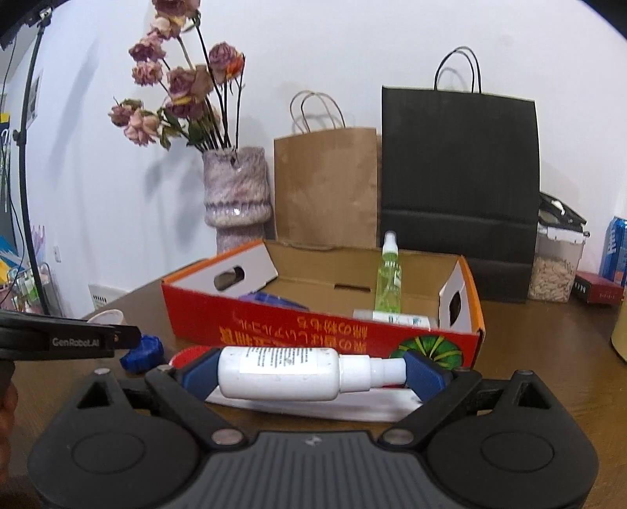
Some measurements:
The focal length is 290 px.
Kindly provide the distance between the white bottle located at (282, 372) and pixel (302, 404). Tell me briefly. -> Around 98 millimeters, point to point.
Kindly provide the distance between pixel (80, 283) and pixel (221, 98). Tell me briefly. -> Around 1197 millimeters, point to point.
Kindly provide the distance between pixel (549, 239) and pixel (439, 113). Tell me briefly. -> Around 263 millimeters, point to point.
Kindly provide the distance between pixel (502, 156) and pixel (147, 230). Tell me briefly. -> Around 899 millimeters, point to point.
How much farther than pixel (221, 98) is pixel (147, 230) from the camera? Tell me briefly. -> 368 millimeters.
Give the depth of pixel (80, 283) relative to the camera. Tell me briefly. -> Somewhere near 1051 millimeters.
